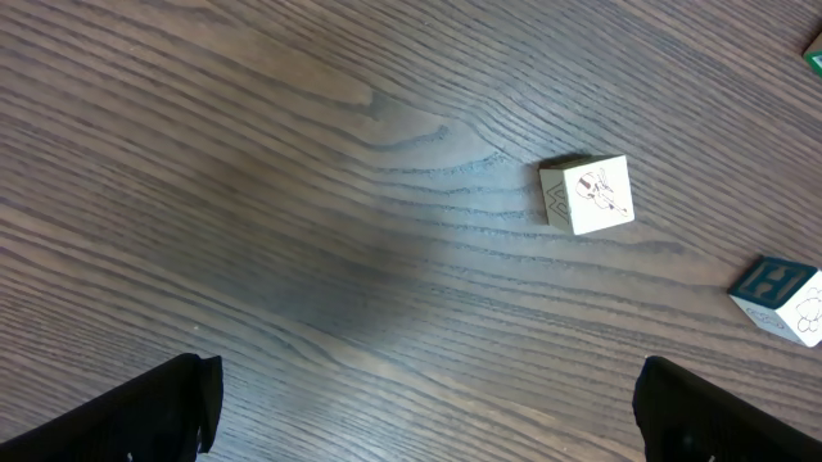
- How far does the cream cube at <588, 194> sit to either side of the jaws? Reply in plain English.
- The side-to-side move that centers the gripper on the cream cube at <588, 194> is 8.0 centimeters right.
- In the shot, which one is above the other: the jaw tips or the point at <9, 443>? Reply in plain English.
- In the shot, the jaw tips are above the point at <9, 443>.
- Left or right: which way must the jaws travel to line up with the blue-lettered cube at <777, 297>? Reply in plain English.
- Relative to the gripper, the blue-lettered cube at <777, 297> is on the right.
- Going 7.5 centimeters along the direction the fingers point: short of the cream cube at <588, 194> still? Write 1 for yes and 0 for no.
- 1
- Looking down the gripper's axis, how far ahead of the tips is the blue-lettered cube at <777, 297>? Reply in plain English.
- For the fingertips to be even with the blue-lettered cube at <777, 297>, the arm must advance 10.6 centimeters.
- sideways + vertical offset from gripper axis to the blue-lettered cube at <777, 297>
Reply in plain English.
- To center the blue-lettered cube at <777, 297> on the tool axis, the gripper moves 18.9 centimeters right and 5.2 centimeters down.
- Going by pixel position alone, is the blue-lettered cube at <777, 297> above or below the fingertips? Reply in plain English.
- The blue-lettered cube at <777, 297> appears above the fingertips in the frame.
